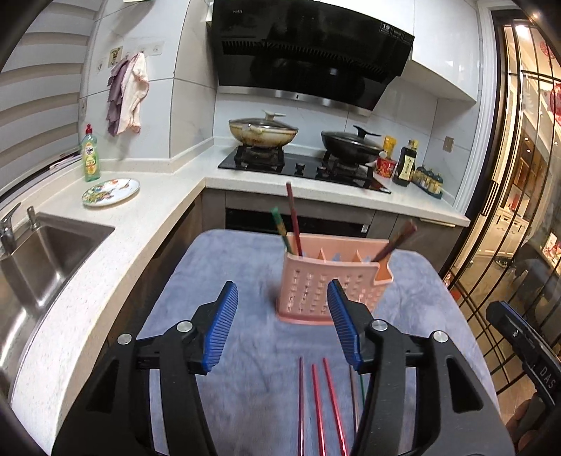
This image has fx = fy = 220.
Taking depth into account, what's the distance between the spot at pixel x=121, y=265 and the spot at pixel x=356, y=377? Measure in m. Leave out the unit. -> 0.43
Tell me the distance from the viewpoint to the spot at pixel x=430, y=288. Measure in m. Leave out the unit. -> 0.44
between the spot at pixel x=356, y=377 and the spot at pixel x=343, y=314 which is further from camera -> spot at pixel x=356, y=377
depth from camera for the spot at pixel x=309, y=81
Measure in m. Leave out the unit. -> 0.93
